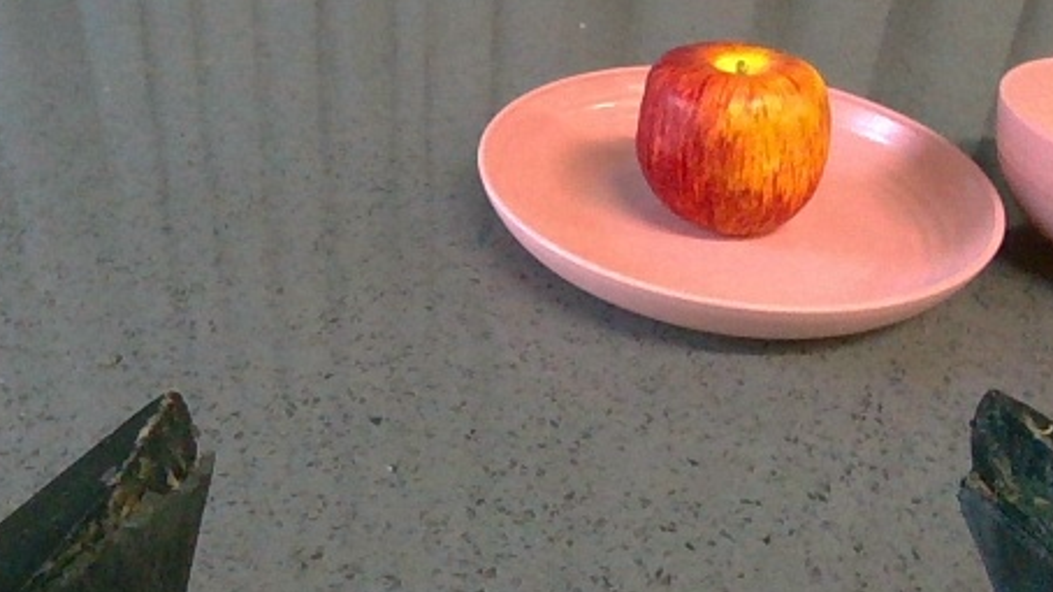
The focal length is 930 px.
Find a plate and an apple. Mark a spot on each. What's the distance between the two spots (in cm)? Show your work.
Plate: at (898, 226), depth ≈ 35.7 cm
Apple: at (734, 114), depth ≈ 31.7 cm
Offset across the image ≈ 8.4 cm
Depth offset = 35.7 − 31.7 = 4.0 cm
Distance = √(offset across the image² + depth offset²) = √(8.4² + 4.0²) = 9.3 cm
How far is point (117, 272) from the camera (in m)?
0.332
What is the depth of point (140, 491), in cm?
8.4
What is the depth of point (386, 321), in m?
0.309
